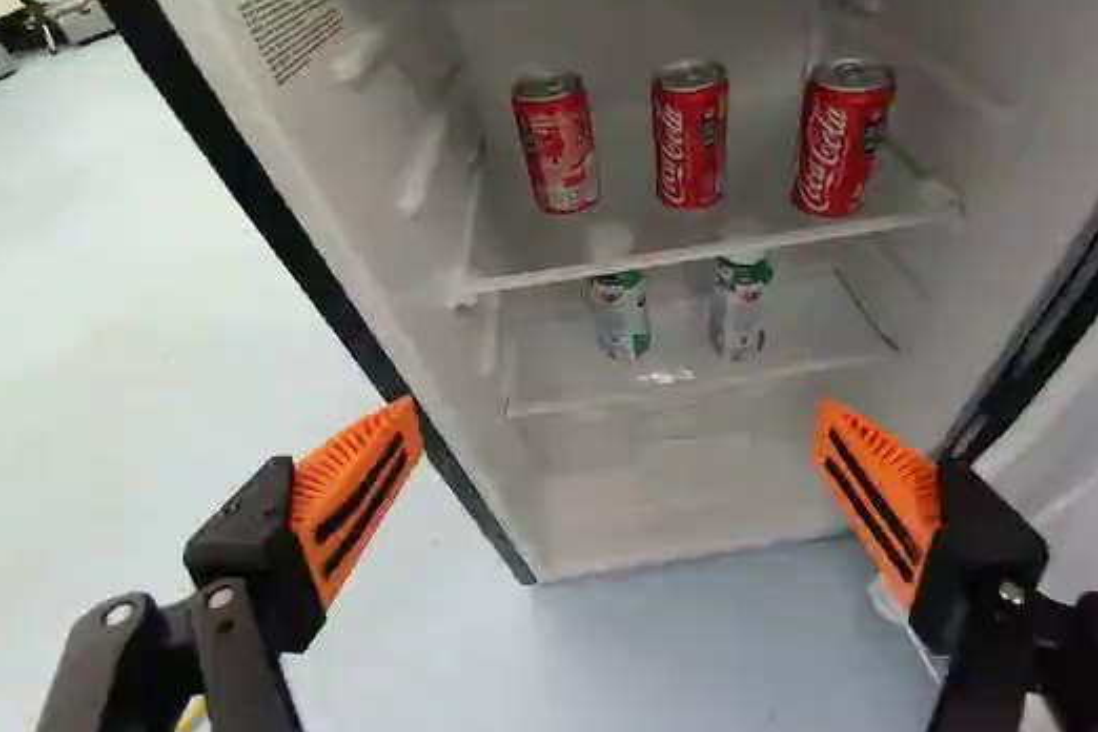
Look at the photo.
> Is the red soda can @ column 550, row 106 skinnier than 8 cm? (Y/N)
Y.
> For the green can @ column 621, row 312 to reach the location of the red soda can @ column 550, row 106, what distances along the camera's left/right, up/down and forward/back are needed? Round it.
Left 5 cm, up 15 cm, back 12 cm.
